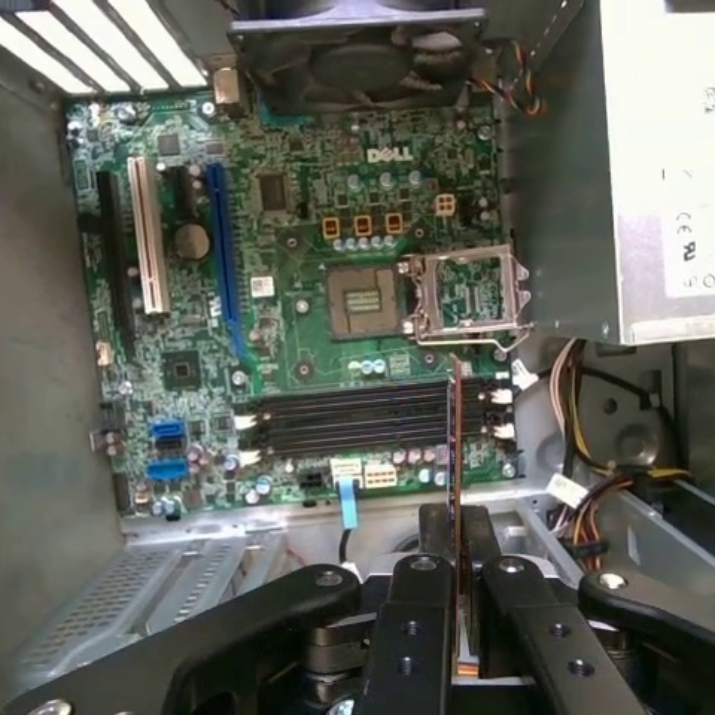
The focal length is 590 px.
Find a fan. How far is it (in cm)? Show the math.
Position in the image: (313, 55)
Edge pixels: (240, 57), (475, 57)
Apparent size = 475 − 240 = 235 px
Actual size ≈ 9.2 cm
Distance = focal length × actual size ÷ apparent size = 590 × 9.2 ÷ 235 = 23.1 cm
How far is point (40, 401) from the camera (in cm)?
29.1
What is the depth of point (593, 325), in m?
0.242
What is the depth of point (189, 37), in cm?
27.2
